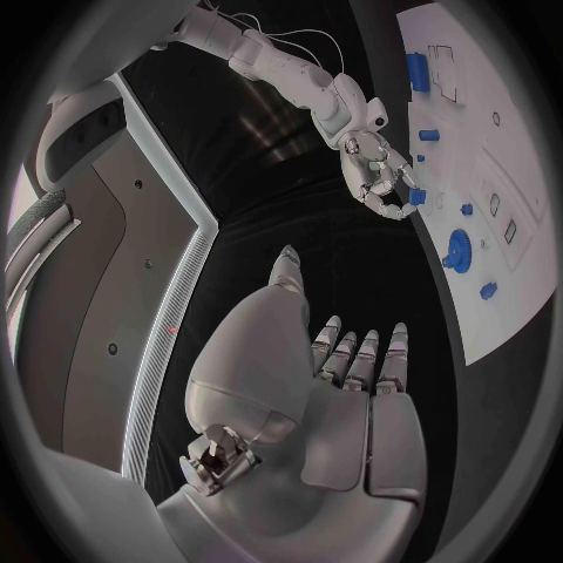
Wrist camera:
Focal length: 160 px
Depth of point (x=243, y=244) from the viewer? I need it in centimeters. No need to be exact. 122
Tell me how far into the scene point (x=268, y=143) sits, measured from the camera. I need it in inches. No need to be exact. 42
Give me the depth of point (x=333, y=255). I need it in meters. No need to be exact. 0.81
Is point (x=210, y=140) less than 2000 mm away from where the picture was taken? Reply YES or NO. YES.
